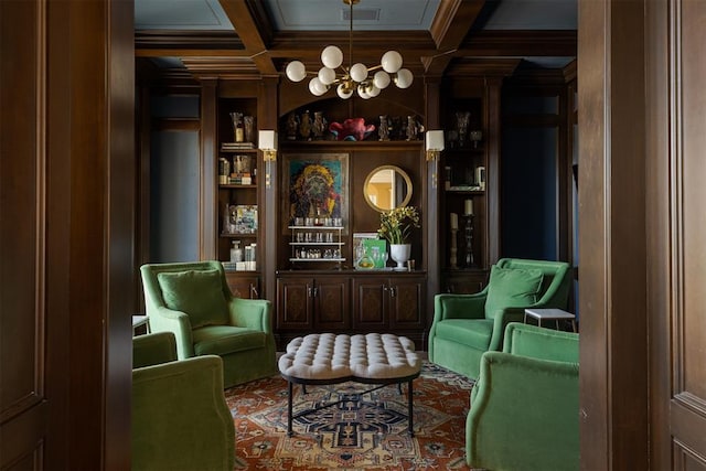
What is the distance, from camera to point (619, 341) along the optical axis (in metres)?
1.33

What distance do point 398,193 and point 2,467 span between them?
4660mm

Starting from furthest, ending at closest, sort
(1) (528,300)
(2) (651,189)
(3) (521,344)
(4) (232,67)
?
1. (4) (232,67)
2. (1) (528,300)
3. (3) (521,344)
4. (2) (651,189)

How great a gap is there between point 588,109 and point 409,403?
2084mm

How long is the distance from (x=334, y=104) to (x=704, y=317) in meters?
4.77

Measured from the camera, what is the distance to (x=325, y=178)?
17.8ft

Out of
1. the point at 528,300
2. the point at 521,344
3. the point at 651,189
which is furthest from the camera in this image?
the point at 528,300

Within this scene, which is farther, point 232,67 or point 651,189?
point 232,67

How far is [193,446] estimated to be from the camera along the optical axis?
208 centimetres

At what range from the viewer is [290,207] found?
541 cm

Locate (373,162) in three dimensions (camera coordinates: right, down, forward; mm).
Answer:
(237, -846, 5441)

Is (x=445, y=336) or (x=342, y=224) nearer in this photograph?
(x=445, y=336)

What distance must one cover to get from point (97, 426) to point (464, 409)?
8.47 ft

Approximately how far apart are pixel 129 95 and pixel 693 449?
1.87m

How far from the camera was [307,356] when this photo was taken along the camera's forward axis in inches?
121

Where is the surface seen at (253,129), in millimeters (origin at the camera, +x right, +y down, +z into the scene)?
(-1152, -1222, 5406)

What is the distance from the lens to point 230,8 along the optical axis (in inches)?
137

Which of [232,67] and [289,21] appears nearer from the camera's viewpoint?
[289,21]

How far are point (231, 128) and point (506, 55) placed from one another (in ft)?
10.2

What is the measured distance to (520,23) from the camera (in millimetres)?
4223

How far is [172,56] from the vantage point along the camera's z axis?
465cm

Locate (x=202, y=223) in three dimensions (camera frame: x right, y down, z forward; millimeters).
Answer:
(-1663, -134, 5172)

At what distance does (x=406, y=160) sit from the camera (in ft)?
17.9
